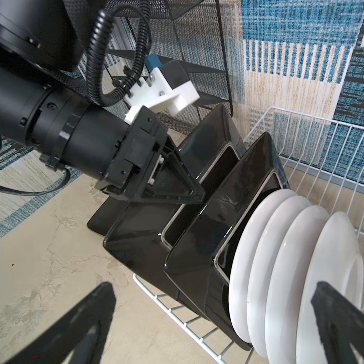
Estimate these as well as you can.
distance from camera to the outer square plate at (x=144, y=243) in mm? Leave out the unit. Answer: 221
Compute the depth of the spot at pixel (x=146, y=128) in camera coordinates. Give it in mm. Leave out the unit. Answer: 173
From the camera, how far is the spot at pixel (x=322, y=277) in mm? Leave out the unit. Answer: 184
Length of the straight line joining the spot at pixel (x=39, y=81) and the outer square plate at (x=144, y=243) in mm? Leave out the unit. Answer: 152
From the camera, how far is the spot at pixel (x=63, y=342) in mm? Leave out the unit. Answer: 72
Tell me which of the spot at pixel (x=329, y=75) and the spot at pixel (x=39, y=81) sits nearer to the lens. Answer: spot at pixel (x=39, y=81)
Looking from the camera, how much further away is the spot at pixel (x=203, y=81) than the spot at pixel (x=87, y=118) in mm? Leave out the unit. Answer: 363
